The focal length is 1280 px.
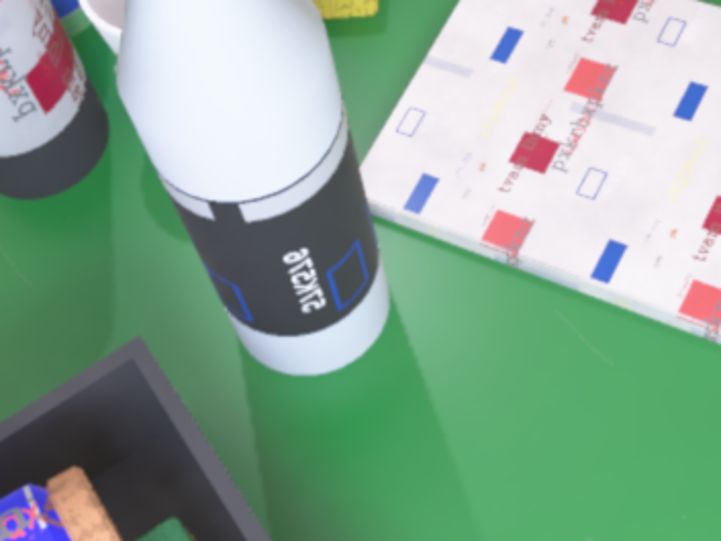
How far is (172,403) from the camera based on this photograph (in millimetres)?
512

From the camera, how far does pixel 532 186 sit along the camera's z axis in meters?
0.614

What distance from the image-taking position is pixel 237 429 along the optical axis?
58.5 centimetres

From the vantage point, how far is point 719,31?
2.108 feet

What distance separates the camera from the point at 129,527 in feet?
1.853

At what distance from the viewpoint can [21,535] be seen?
447 mm
